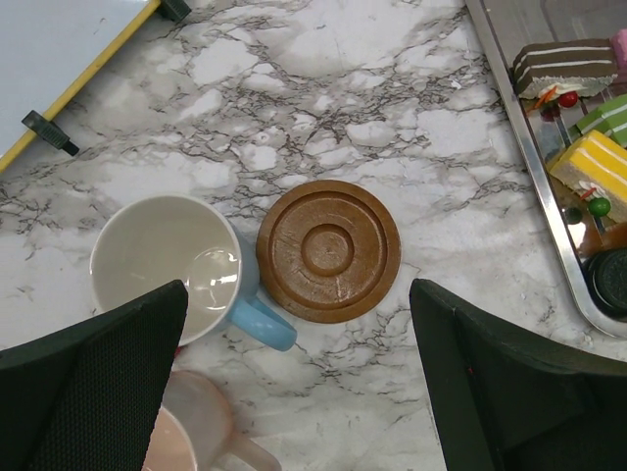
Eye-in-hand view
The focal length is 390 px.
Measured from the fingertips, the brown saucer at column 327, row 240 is 15 cm away.
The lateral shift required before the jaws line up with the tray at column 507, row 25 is 17 cm to the right.
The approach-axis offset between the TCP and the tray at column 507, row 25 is 27 cm.
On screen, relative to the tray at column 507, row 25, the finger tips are lower.
